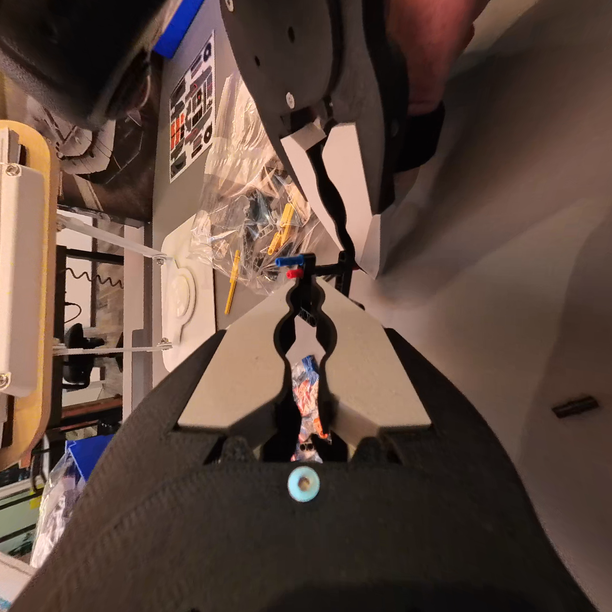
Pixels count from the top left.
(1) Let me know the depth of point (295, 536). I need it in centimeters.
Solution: 4.3 cm
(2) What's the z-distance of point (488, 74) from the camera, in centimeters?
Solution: 14.8 cm
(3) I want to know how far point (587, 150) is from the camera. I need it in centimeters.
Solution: 12.1 cm
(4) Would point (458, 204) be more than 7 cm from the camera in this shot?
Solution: yes
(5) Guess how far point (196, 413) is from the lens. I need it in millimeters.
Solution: 66 mm
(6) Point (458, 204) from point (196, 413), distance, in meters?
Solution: 0.175 m
